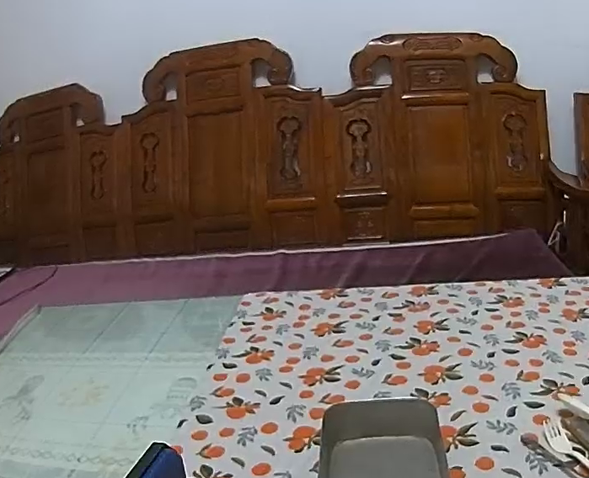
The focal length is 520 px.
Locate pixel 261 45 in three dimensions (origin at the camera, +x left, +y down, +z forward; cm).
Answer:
(12.5, -62.8, 160.9)

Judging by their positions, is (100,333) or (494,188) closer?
(100,333)

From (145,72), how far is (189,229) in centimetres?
58.5

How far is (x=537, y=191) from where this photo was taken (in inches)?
58.40

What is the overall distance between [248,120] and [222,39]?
30.4 cm

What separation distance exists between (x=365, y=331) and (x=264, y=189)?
91.9 cm

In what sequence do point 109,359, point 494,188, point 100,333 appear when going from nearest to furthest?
point 109,359 → point 100,333 → point 494,188

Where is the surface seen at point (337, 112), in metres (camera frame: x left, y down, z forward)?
(-0.125, -0.400, 1.599)

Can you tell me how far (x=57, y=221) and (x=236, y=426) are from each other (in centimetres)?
148.6

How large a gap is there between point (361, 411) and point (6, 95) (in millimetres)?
1986

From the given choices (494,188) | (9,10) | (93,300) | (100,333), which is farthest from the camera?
(9,10)

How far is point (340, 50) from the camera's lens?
1.593 metres

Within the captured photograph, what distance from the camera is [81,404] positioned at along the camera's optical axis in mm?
709

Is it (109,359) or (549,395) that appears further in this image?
(109,359)

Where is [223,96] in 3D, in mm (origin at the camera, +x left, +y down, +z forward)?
(243, -469, 1658)

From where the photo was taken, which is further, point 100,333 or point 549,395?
point 100,333

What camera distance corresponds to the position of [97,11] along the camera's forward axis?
1696mm

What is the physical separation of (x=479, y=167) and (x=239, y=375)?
1.108 metres

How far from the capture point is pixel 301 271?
140.8cm

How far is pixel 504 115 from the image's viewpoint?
1496 millimetres

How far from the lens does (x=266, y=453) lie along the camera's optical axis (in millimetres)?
557

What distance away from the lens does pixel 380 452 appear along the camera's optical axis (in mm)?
528

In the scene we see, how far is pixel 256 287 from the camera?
133.5cm
